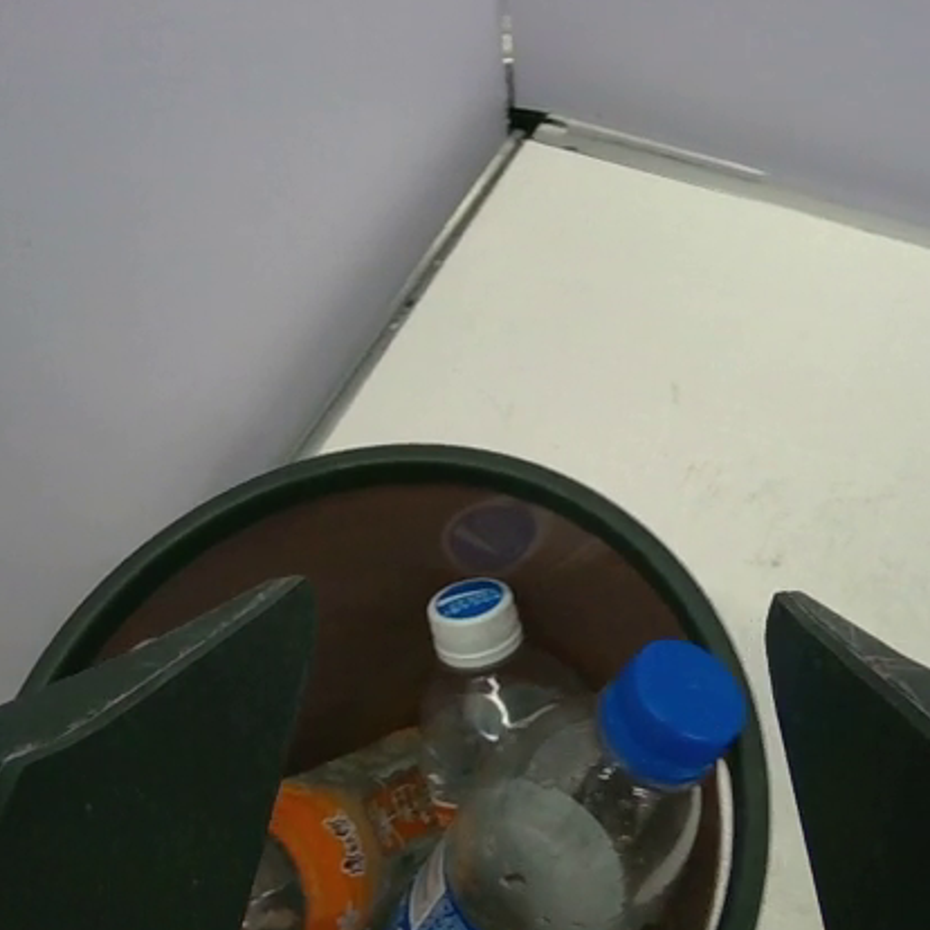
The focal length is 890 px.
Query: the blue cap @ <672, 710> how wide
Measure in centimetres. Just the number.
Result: 2.9
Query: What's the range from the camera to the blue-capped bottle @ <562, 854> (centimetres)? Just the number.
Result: 22.5
